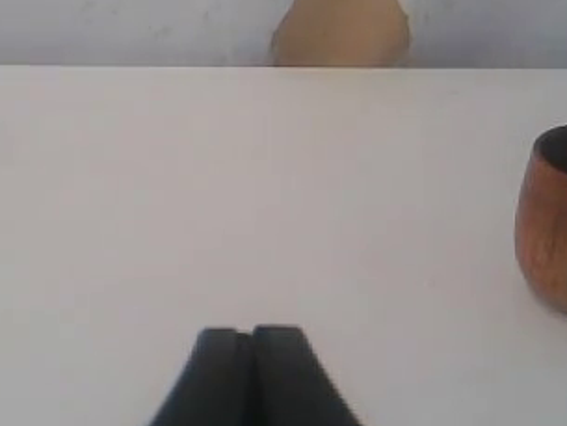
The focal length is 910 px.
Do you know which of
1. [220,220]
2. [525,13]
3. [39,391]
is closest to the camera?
[39,391]

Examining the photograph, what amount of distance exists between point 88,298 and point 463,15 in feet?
1.431

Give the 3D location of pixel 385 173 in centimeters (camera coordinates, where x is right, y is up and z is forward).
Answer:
(6.4, 2.5, 57.9)

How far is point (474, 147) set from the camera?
2.016 ft

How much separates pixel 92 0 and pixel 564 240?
1.557ft

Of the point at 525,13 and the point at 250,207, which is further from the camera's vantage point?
the point at 525,13

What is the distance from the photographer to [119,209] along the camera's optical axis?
53.8cm

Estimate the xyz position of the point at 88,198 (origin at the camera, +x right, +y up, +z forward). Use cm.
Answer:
(-11.8, 0.9, 54.8)

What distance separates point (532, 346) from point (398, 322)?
0.199 feet

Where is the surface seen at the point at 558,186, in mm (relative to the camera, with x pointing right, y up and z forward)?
(122, 12, 415)

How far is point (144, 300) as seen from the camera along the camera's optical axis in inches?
18.10

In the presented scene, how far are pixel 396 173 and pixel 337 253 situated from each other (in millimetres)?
101

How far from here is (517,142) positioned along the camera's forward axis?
2.036 ft

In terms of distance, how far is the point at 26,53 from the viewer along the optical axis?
0.775 m

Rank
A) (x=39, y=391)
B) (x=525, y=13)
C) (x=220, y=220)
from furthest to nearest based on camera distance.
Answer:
(x=525, y=13) > (x=220, y=220) > (x=39, y=391)

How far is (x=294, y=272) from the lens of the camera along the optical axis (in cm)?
48.3

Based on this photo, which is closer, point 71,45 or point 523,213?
point 523,213

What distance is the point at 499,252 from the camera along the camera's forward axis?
503 mm

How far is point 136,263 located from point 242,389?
0.396 metres

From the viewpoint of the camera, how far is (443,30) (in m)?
0.762

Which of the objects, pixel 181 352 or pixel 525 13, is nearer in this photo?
pixel 181 352

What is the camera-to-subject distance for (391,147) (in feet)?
2.012

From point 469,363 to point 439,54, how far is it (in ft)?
1.338
